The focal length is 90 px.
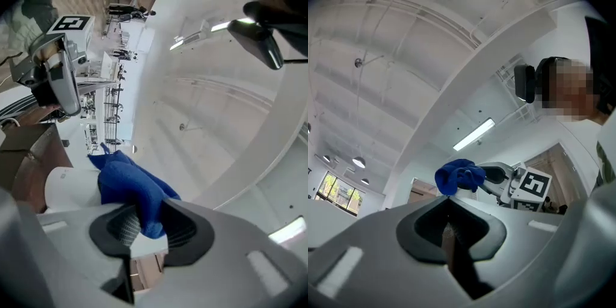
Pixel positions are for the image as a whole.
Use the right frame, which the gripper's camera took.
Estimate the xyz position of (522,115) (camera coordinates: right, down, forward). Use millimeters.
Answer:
(1600, -990, 2100)

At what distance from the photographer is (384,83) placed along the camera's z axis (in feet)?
4.865

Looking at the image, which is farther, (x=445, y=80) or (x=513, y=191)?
(x=445, y=80)

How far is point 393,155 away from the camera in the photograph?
328.8 centimetres

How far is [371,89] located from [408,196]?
3307mm

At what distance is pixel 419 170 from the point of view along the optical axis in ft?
9.019

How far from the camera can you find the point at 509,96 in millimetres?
2058

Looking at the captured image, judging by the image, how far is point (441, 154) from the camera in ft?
11.874

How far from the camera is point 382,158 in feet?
10.852

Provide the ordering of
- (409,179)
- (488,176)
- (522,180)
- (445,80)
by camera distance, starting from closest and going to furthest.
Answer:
(522,180) → (488,176) → (445,80) → (409,179)

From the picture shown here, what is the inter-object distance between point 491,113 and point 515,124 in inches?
33.11

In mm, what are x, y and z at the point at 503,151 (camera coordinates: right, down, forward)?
(1191, -58, 2525)

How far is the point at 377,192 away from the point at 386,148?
148.78 inches

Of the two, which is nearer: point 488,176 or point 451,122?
point 488,176

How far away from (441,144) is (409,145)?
2.197m

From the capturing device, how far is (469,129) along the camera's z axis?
289.2 centimetres

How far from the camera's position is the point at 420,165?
9.362 ft
